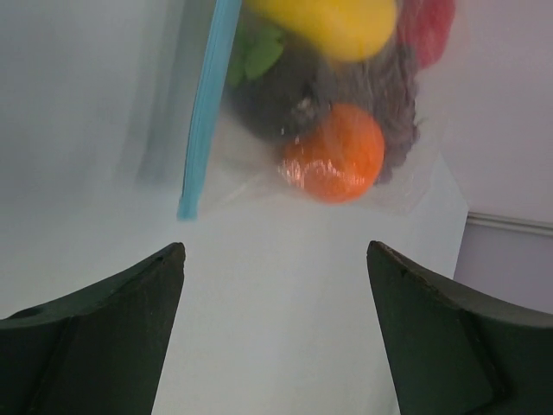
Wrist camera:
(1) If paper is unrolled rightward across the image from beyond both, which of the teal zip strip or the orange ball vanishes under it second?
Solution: the orange ball
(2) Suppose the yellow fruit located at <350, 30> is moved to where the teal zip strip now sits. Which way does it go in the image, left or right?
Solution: left
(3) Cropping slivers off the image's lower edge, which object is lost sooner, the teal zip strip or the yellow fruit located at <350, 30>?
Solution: the teal zip strip
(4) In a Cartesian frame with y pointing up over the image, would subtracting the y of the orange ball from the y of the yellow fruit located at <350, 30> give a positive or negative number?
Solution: positive
